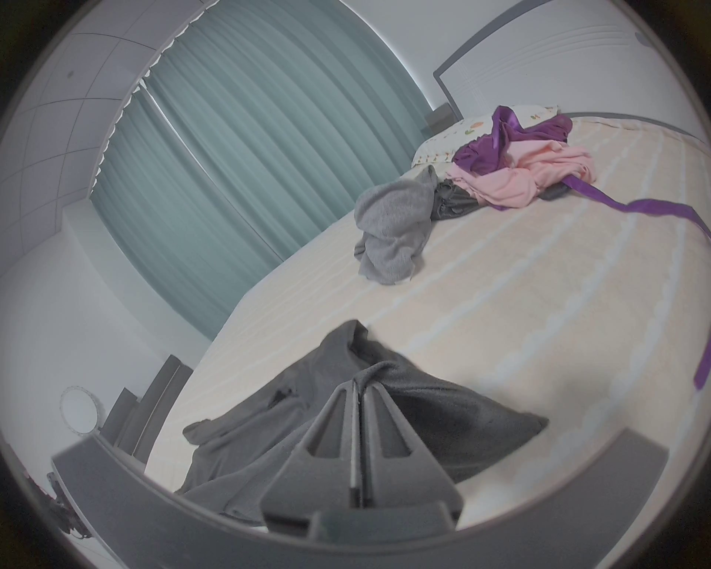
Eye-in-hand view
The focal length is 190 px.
(1) For the spot at x=321, y=116 and the spot at x=210, y=220, which is farther from the camera? Tell me briefly.
Solution: Probably the spot at x=210, y=220.
(2) Which is nearest the camera out of the spot at x=447, y=300 and the spot at x=413, y=293? Tell me briefly.
Solution: Pretty sure it's the spot at x=447, y=300.
(3) Length of the straight line joining the spot at x=413, y=293 and the spot at x=210, y=220? Tell me briefly.
Solution: Roughly 182.7 cm in a straight line.
(4) Estimate the distance that separates the spot at x=321, y=116 and the spot at x=283, y=121. Tell me briefly.
Solution: Best guess: 28.2 cm.
(5) I want the one farther from the camera, the spot at x=245, y=342 or the spot at x=407, y=346. Tell me briefly.
Solution: It would be the spot at x=245, y=342.
(6) Find the distance between the spot at x=283, y=121 and the camera. Tell me briefly.
Solution: Depth: 106.4 cm.
(7) So how far is the spot at x=245, y=342 from the spot at x=407, y=346? Tell me briefly.
Solution: It comes to 53.4 cm.
